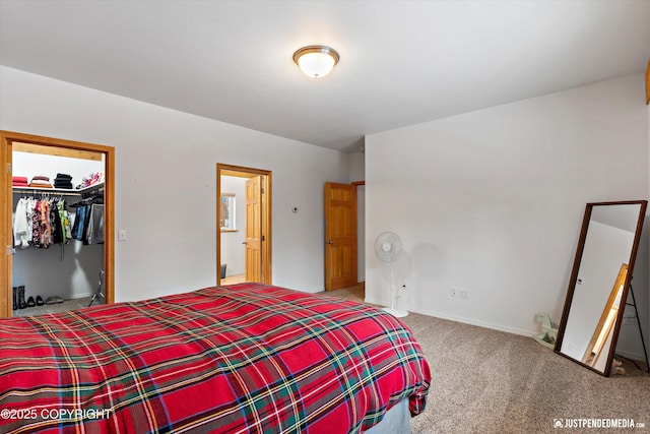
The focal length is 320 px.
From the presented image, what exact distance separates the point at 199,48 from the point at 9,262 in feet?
7.79

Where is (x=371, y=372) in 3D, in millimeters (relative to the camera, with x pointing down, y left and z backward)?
(662, -197, -1353)

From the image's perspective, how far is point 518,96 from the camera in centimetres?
320

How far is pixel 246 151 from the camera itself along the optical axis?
14.1 ft

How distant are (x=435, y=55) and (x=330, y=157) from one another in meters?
3.20

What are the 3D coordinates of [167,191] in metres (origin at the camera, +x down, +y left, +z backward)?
(-0.28, 1.75, -3.53)

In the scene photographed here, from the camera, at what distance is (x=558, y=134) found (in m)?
3.12

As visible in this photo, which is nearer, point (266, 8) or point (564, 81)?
point (266, 8)

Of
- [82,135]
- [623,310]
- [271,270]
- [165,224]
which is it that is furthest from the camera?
[271,270]

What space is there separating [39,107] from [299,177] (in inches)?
121

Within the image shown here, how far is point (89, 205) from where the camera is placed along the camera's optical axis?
4.40 metres

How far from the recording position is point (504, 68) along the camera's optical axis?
8.61ft

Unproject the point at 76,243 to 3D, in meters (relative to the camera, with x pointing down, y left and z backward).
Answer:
(0.41, 3.85, -4.91)

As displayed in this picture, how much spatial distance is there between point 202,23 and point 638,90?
356 cm

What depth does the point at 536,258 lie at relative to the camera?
323cm

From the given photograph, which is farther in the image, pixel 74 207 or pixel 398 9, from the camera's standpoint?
pixel 74 207

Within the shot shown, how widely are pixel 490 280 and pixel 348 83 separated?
2588 mm

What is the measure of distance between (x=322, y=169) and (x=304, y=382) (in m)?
4.47

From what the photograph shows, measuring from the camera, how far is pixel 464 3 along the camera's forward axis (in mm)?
1848

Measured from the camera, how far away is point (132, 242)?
10.7ft

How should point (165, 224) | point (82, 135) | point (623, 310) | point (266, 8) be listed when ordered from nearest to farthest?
point (266, 8) < point (623, 310) < point (82, 135) < point (165, 224)

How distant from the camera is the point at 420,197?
13.5ft

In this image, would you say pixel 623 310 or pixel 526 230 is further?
pixel 526 230
